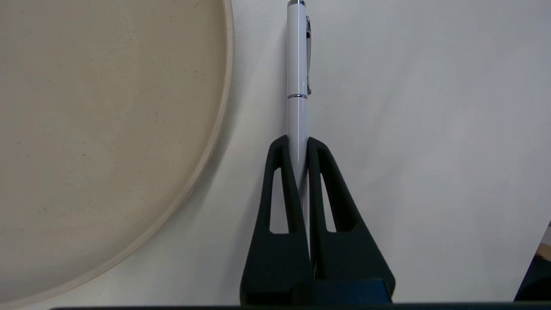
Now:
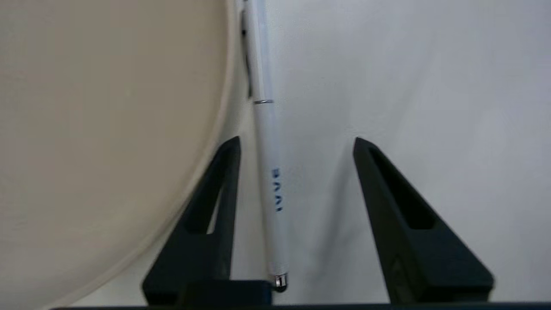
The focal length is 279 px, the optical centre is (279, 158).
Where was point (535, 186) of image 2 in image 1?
[487, 175]
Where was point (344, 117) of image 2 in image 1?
[312, 111]
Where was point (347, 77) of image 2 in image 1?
[315, 73]
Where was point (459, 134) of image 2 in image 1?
[418, 127]
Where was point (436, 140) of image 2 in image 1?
[397, 132]
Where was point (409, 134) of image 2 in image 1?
[372, 126]
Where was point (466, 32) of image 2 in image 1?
[424, 34]
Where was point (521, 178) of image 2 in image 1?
[474, 168]
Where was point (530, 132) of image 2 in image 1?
[483, 127]
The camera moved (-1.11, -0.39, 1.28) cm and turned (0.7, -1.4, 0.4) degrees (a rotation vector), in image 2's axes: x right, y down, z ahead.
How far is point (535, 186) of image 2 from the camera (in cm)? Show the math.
Same point in image 1: (487, 175)
Lens distortion: small
Without the rotation = (487, 175) rotated by (-0.7, 1.4, -0.4) degrees = (498, 177)
Parallax in x = 498 - 535 = -37 px
Pixels from centre = 498 - 279 = 219 px
Depth = (focal length * move right - pixels from centre * move ahead) / parallax = (279 * (-1.11) - 219 * 1.28) / (-37) = (-309.69 - 280.32) / (-37) = -590.01 / (-37) = 15.9 cm
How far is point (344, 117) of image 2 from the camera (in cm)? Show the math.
Same point in image 1: (312, 111)
Lens distortion: small
Without the rotation = (312, 111) rotated by (-0.7, 1.4, -0.4) degrees = (319, 114)
Parallax in x = 319 - 344 = -25 px
Pixels from centre = 319 - 279 = 40 px
Depth = (focal length * move right - pixels from centre * move ahead) / parallax = (279 * (-1.11) - 40 * 1.28) / (-25) = (-309.69 - 51.2) / (-25) = -360.89 / (-25) = 14.4 cm
